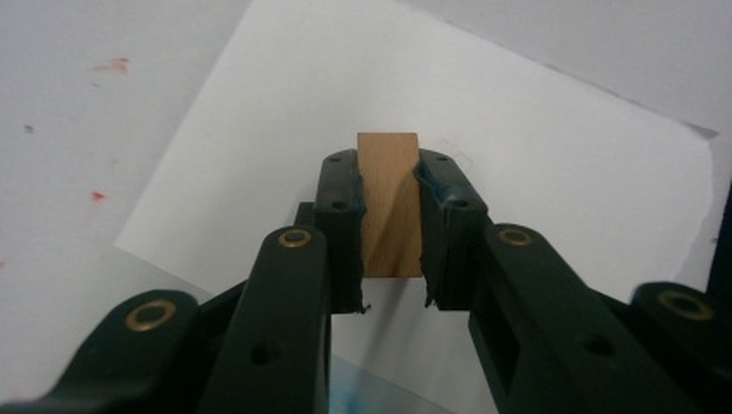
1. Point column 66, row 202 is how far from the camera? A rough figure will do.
0.12 m
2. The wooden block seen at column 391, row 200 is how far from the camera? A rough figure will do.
0.10 m
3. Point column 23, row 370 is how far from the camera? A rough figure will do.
0.11 m
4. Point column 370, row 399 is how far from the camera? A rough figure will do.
0.11 m
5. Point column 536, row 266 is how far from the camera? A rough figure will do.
0.07 m
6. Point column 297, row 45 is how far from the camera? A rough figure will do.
0.12 m
